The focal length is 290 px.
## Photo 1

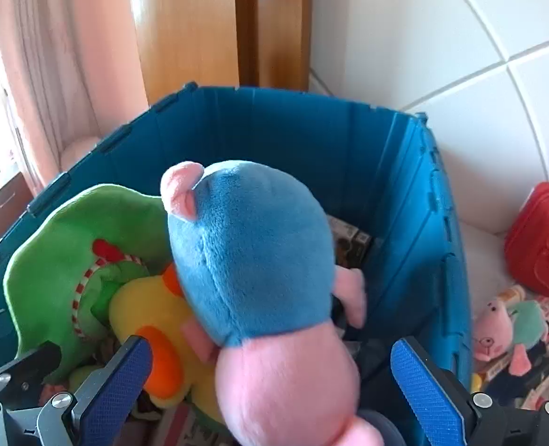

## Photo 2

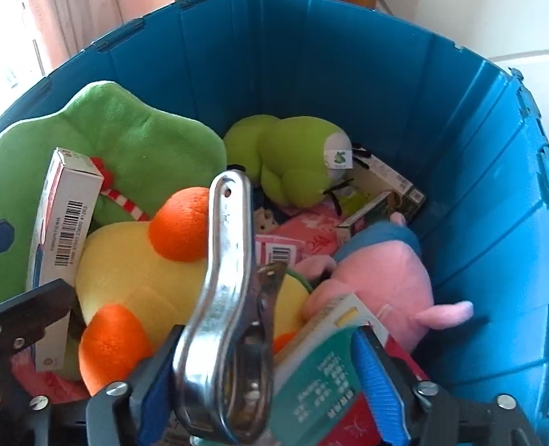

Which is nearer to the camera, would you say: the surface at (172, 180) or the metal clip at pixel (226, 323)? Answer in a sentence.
In this photo, of the surface at (172, 180) and the metal clip at pixel (226, 323), the one closer to the camera is the metal clip at pixel (226, 323).
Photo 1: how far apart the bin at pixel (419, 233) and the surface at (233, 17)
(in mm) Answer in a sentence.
The real-world distance between the bin at pixel (419, 233) and the surface at (233, 17) is approximately 477 mm.
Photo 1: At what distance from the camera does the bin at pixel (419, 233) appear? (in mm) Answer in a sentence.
Along the camera's viewing axis, the bin at pixel (419, 233) is 244 mm out.
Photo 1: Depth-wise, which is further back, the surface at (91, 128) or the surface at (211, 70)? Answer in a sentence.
Ranking the surface at (91, 128) and the surface at (211, 70) by depth, the farther comes out as the surface at (91, 128).
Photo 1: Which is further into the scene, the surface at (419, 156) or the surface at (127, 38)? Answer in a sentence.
Ranking the surface at (419, 156) and the surface at (127, 38) by depth, the farther comes out as the surface at (127, 38).
